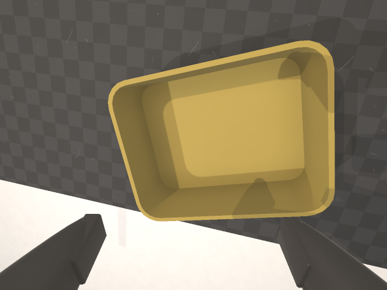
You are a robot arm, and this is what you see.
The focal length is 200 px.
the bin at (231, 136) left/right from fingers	Right by 5.4 cm
